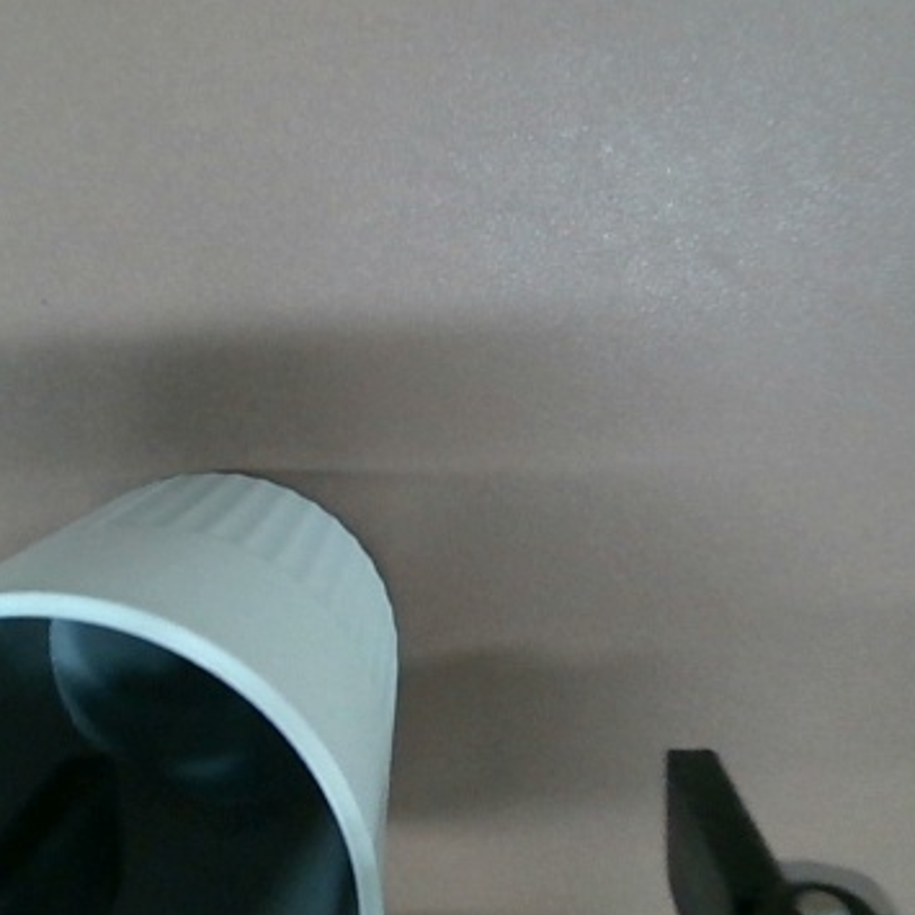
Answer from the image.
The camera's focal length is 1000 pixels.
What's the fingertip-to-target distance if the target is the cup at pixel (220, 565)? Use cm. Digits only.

4.6

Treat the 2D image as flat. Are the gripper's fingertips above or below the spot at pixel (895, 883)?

above

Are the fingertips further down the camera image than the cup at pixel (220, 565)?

yes

